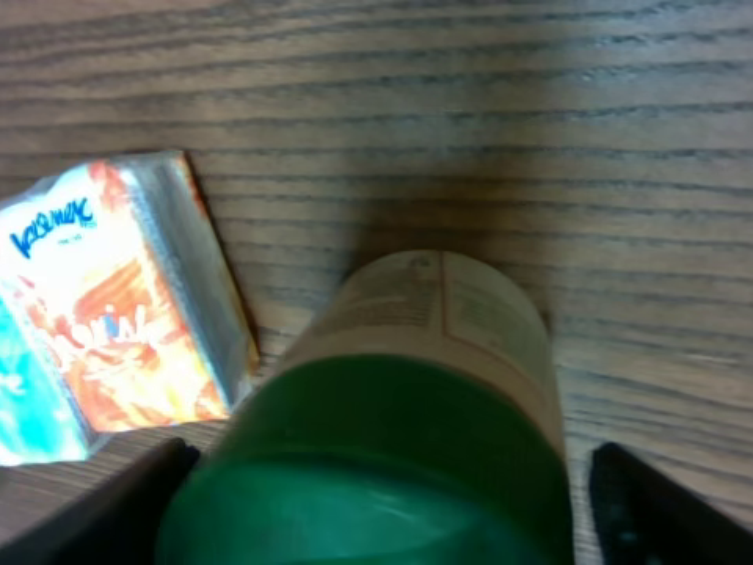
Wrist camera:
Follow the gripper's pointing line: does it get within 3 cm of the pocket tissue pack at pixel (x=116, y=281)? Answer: No.
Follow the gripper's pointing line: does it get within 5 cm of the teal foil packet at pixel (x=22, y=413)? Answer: No.
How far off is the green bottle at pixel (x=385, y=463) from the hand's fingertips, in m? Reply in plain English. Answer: From the end effector fingertips to the green bottle at pixel (x=385, y=463) it is 0.034 m.
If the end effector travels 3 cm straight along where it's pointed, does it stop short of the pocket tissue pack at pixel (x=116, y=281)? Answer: Yes.
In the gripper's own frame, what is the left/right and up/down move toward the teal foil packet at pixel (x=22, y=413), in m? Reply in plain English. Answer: The alignment correction needed for the teal foil packet at pixel (x=22, y=413) in the gripper's frame is 0.116 m left and 0.029 m down.
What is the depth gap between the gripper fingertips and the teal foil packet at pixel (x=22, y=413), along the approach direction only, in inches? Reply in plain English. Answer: Counting only the direction the gripper points, the teal foil packet at pixel (x=22, y=413) is ahead of the jaw tips by 1.9 in.
